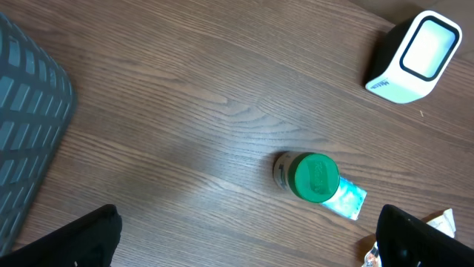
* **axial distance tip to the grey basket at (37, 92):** 14.6 centimeters
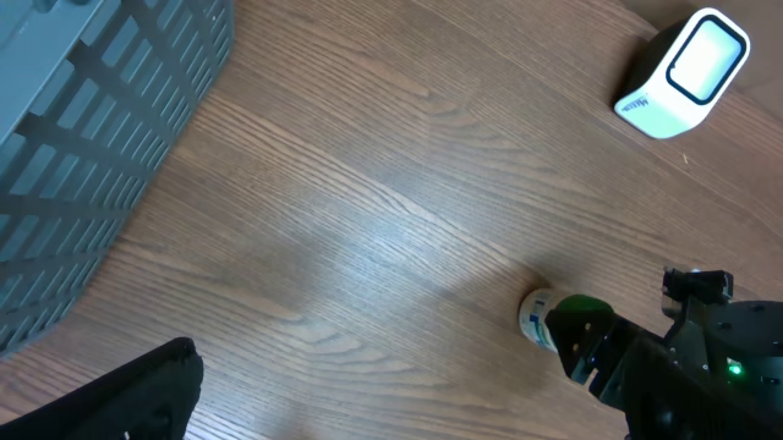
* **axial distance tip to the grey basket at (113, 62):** 13.6 centimeters
